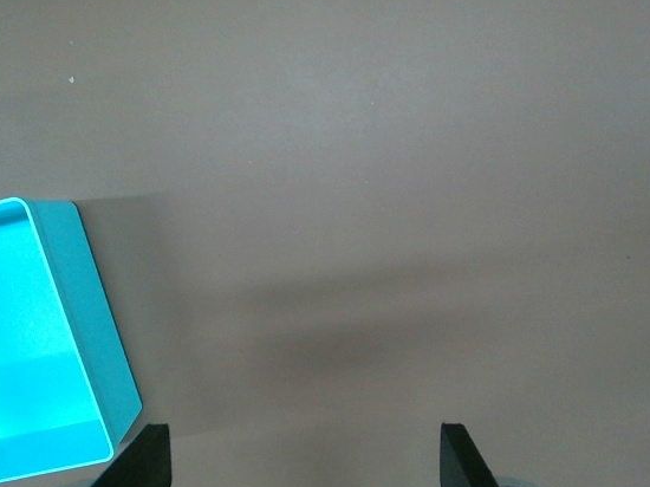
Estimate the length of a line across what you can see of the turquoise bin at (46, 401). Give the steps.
Actual span ≈ 32.8 cm
Opposite edges: (47, 201), (47, 472)
Apparent span = 472 − 201 = 271 px
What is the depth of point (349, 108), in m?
0.552
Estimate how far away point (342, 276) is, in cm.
59.5
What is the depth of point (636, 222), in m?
0.573
